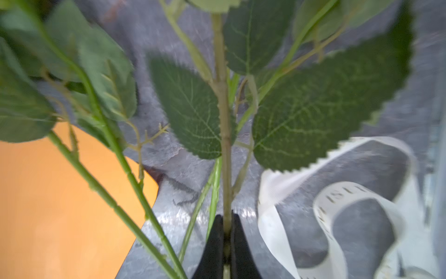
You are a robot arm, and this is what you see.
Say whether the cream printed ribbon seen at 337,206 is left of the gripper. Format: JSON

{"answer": false}

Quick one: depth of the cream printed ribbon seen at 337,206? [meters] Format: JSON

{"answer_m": 0.123}

